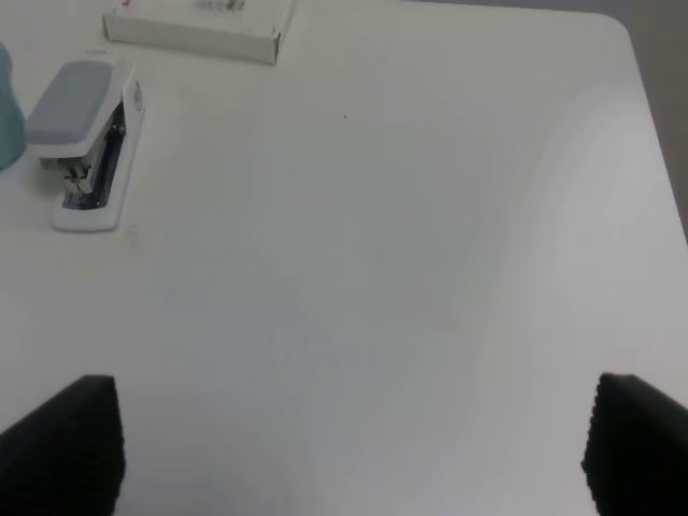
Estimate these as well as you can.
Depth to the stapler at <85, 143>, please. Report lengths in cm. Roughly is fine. 41 centimeters
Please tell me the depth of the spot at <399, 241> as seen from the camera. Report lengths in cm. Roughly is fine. 46 centimeters
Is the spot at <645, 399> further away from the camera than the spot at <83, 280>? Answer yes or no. no
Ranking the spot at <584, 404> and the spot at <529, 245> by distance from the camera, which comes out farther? the spot at <529, 245>
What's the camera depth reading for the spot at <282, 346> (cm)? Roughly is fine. 40 centimeters
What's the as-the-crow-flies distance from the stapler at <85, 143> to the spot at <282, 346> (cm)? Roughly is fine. 18 centimeters
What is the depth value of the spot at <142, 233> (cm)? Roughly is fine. 45 centimeters
